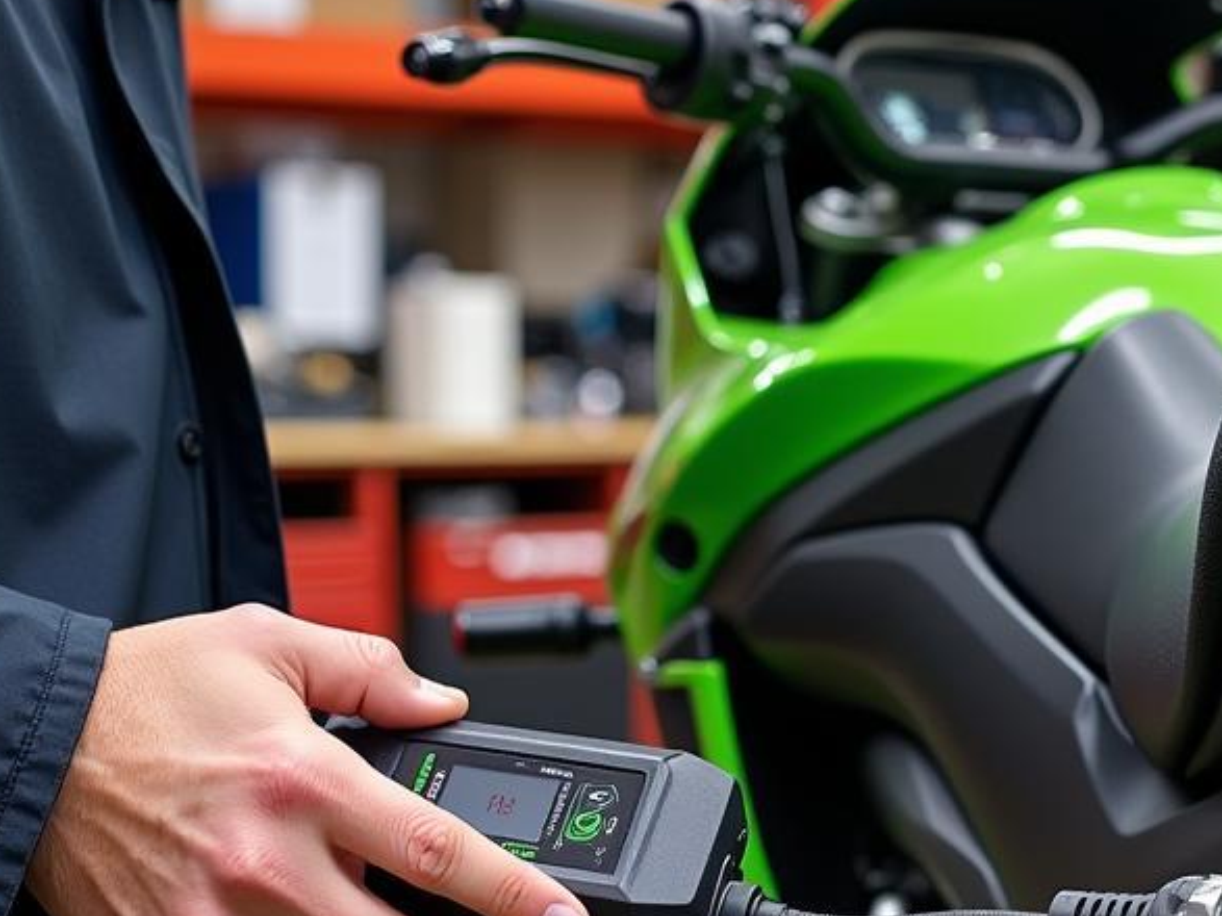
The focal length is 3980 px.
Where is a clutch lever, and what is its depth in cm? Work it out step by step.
Position in the image: (502, 51)
Edge pixels: (400, 55), (654, 67)
Apparent size = sqrt((654 - 400)**2 + (67 - 55)**2) = 254 px
True size ~ 13.9 cm
Distance = focal length * true size / apparent size = 3980 * 13.9 / 254 = 217.8 cm
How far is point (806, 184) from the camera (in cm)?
248.2
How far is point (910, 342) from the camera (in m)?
2.153
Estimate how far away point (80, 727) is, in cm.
173.6
